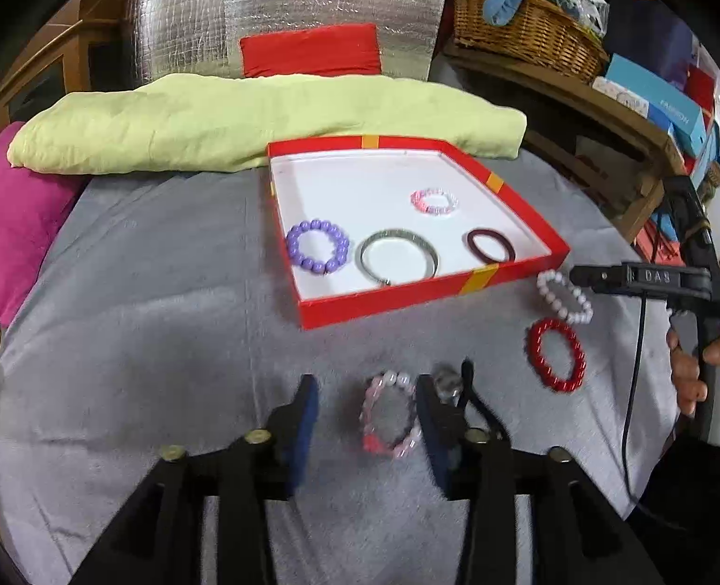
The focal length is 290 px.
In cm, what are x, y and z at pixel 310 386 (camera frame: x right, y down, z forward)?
(-1.9, 3.6, 10.6)

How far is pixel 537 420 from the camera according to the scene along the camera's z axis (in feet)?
0.50

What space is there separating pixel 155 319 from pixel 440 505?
0.23m

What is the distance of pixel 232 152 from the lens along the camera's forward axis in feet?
1.00

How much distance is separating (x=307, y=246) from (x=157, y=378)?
155 millimetres

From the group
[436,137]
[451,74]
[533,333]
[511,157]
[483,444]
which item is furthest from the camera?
[451,74]

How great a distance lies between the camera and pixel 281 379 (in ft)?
0.53

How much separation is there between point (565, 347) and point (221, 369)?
0.26 m

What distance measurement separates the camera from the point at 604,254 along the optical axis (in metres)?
0.31

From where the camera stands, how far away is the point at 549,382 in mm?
167

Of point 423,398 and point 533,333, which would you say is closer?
point 423,398

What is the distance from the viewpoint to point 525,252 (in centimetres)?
26.0

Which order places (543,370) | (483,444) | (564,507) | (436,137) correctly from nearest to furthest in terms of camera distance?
(564,507) < (483,444) < (543,370) < (436,137)

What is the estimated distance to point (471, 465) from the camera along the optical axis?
0.07 m

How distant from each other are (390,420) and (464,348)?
0.07m

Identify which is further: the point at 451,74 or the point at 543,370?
the point at 451,74

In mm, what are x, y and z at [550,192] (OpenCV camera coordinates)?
(341, -186, 413)

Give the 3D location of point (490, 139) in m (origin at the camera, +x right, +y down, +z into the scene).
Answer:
(0.228, -0.275, 0.420)

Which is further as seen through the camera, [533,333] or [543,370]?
[533,333]

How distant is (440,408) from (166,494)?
0.09 metres

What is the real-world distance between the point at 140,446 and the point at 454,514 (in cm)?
18.8

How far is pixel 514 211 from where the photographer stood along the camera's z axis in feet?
0.98

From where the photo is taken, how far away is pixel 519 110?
2.580 ft
